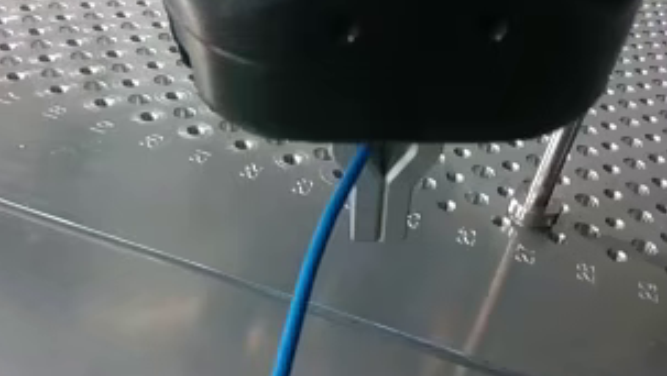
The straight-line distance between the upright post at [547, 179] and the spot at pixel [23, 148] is 18.2 centimeters.
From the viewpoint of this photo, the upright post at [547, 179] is 23.2 centimeters away.
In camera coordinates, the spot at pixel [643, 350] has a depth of 19.6 centimeters.
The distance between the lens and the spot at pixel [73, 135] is 24.4 centimeters.
